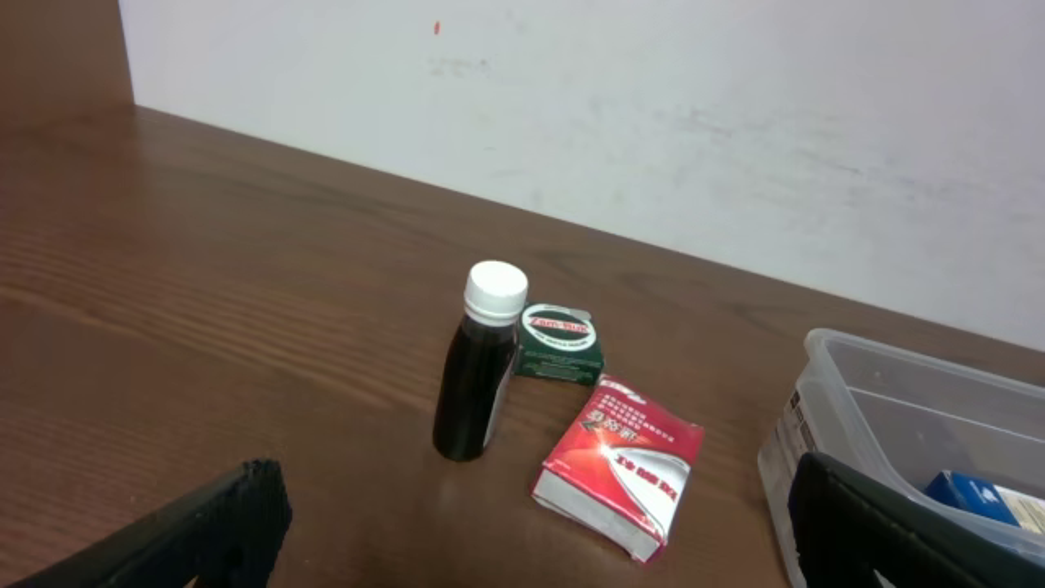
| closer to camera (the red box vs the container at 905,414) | red box |
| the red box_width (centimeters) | 6.6 |
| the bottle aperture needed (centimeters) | 3.4 |
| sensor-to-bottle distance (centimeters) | 26.6 |
